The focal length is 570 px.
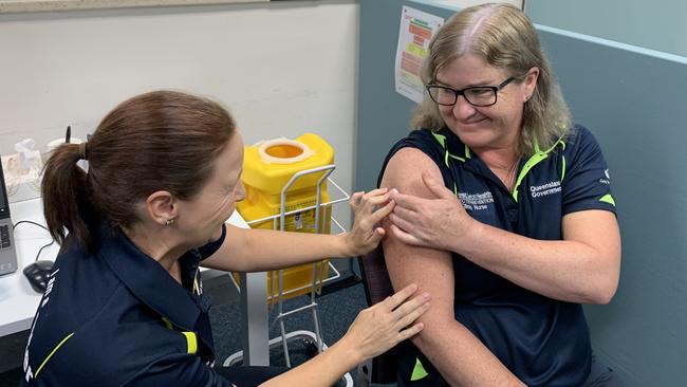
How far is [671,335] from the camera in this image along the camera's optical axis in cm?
150

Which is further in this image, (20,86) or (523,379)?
(20,86)

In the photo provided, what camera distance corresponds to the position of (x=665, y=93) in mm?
1348

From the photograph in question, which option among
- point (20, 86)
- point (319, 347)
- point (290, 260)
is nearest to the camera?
point (290, 260)

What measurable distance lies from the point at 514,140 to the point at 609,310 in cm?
63

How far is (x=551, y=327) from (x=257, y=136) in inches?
55.5

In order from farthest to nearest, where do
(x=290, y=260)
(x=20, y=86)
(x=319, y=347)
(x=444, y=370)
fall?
(x=319, y=347)
(x=20, y=86)
(x=290, y=260)
(x=444, y=370)

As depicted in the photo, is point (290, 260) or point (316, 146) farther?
point (316, 146)

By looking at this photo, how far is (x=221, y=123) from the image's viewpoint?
3.40ft

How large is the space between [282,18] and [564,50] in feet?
3.53

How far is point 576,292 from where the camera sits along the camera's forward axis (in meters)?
1.25

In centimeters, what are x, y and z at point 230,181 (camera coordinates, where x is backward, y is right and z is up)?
(-107, -21, 2)

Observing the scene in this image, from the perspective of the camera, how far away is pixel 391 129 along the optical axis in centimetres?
231

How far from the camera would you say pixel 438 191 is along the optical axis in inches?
48.6

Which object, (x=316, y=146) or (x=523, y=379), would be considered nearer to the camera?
(x=523, y=379)

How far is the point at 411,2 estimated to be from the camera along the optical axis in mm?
1988

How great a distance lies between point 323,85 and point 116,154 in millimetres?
1493

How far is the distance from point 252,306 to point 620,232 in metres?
1.03

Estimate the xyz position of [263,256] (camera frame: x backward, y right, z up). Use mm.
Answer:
(-1460, -203, -160)

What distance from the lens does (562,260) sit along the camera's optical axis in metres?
1.23

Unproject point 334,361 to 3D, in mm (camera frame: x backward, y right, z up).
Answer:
(-1177, -18, -344)

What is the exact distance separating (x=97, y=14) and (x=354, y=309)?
60.7 inches

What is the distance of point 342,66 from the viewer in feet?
7.82
